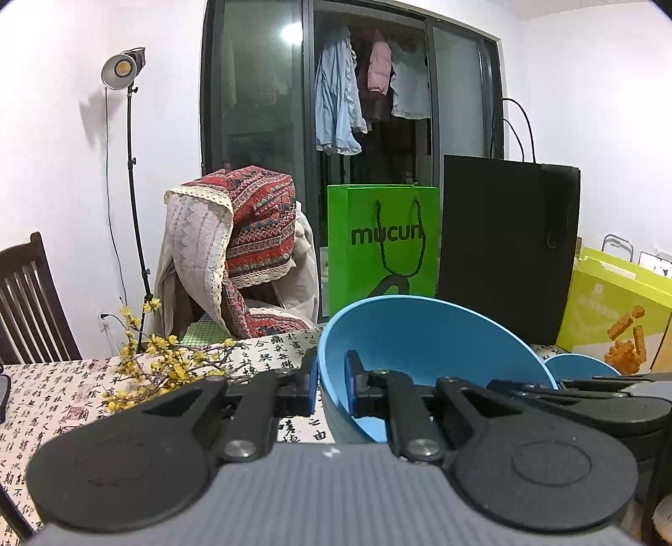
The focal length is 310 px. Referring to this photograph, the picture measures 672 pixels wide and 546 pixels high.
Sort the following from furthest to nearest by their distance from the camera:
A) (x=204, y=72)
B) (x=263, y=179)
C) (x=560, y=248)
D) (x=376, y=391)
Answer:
(x=204, y=72), (x=263, y=179), (x=560, y=248), (x=376, y=391)

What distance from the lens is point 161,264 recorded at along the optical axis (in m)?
1.04

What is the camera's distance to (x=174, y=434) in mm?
57

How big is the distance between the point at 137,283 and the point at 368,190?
61.89 inches

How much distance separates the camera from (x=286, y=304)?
3.939ft

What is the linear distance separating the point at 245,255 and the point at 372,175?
90.16 inches

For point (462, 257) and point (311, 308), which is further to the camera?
point (311, 308)

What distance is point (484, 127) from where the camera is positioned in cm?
228.8

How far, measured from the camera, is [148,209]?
1447mm

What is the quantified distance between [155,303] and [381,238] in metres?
0.36

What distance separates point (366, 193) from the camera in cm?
45.9

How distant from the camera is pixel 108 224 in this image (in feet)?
4.60

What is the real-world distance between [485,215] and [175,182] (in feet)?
5.26

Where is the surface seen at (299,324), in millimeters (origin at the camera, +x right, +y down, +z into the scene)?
(-111, 146, 1013)

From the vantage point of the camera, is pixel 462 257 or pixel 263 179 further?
pixel 263 179

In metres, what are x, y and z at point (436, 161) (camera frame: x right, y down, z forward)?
(0.794, -0.912, 2.220)

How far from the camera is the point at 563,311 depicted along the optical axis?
0.48m

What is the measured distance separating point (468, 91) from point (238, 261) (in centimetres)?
240.5

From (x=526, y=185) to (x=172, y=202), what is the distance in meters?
1.04

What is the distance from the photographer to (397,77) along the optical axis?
252.8 centimetres

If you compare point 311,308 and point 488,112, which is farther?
point 488,112

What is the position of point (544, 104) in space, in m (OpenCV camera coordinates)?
(1.944, -1.606, 2.062)

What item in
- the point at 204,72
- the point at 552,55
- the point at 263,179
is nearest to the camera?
the point at 263,179
